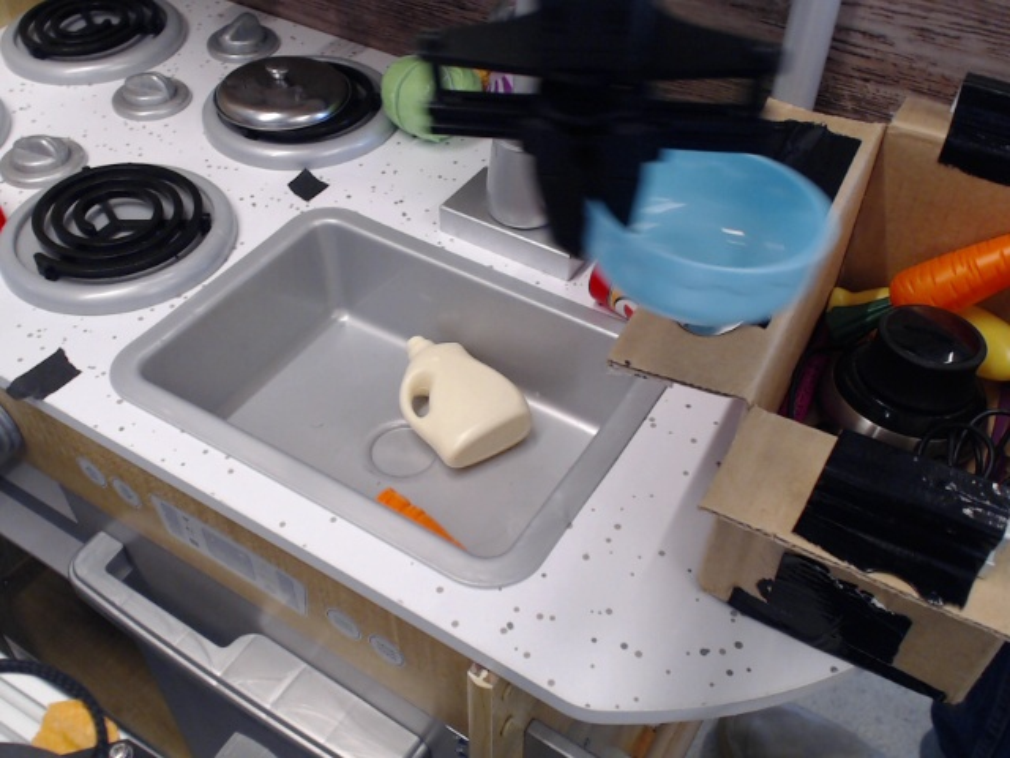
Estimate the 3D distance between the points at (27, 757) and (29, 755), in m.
0.001
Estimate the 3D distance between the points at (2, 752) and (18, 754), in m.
0.004
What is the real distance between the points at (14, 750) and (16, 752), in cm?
0.1
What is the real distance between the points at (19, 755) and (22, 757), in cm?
0.1
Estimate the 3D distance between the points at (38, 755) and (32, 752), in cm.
0.2
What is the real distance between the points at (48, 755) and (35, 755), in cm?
0.3
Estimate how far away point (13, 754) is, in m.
0.261
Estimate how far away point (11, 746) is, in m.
0.263
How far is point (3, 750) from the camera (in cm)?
26.2
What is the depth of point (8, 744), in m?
0.263
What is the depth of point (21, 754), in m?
0.261
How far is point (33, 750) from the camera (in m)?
0.262
